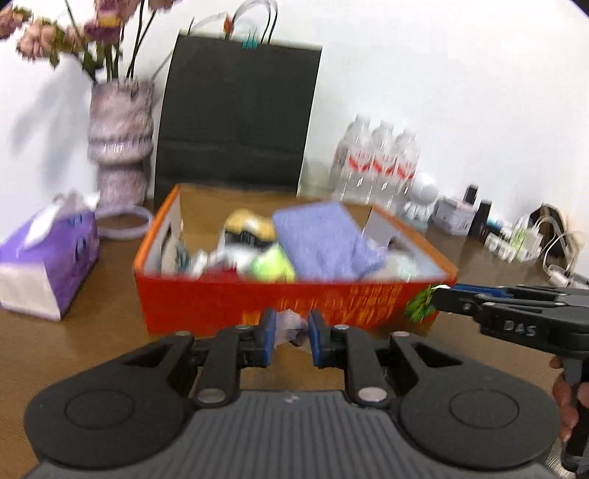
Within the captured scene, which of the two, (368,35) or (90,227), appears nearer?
(90,227)

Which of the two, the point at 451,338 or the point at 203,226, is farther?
the point at 203,226

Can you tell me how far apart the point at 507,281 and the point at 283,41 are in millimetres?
686

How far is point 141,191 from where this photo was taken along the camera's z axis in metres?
0.465

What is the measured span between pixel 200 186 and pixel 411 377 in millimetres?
451

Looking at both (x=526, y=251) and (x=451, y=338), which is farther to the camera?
(x=526, y=251)

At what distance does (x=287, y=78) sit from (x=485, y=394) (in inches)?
18.64

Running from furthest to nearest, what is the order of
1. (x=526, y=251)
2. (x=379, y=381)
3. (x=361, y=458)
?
(x=526, y=251), (x=379, y=381), (x=361, y=458)

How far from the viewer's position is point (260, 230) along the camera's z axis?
334 mm

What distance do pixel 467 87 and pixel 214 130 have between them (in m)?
0.674

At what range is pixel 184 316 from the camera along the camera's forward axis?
21.0cm

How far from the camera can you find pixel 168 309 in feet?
0.662

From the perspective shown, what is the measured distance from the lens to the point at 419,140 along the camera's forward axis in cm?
60.9

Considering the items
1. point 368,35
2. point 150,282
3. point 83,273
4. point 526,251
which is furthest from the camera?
point 526,251

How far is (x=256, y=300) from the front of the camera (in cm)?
21.6

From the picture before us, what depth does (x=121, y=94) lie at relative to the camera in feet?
1.094

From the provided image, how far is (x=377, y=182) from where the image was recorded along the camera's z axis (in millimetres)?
586

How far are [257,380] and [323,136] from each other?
0.514m

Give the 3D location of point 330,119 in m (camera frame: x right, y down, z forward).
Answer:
(0.083, -0.280, 0.550)

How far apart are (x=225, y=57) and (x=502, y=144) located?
2.766 ft

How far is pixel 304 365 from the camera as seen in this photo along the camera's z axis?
0.227 metres

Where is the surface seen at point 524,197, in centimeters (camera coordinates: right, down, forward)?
(91.3, -19.8, 78.2)

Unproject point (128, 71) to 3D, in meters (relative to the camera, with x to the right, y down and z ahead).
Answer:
(-0.269, -0.290, 0.323)
